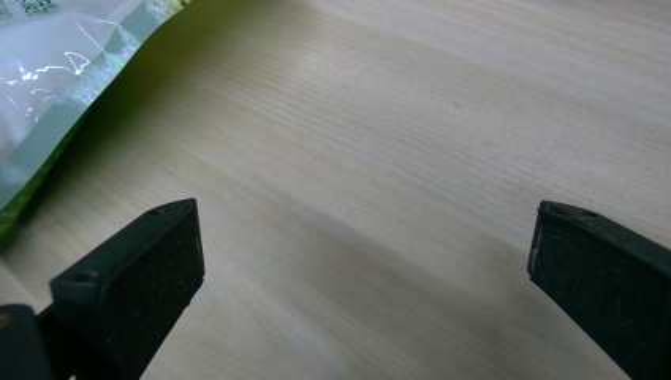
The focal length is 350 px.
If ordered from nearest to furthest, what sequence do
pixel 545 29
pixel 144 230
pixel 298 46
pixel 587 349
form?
pixel 144 230 < pixel 587 349 < pixel 545 29 < pixel 298 46

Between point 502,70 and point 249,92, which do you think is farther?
point 249,92

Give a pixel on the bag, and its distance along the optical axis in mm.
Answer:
(54,87), 131 mm

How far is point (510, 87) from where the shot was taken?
122mm

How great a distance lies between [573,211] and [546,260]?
0.044 feet

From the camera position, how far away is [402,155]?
0.415 feet

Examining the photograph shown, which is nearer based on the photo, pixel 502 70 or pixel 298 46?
pixel 502 70

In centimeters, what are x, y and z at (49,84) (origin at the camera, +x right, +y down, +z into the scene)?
(-11.0, -4.0, 13.1)

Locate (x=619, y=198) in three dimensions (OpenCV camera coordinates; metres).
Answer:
(0.089, 0.003, 0.106)

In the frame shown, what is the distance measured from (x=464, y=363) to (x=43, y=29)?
19.6 cm

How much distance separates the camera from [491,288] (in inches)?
4.33

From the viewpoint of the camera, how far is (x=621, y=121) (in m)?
0.111

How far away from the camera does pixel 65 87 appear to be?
0.426ft

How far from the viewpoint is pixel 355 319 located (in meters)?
0.119

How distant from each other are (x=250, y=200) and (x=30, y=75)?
9.7 cm

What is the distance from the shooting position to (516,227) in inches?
4.41

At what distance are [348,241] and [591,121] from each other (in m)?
0.091

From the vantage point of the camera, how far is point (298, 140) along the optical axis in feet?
0.455
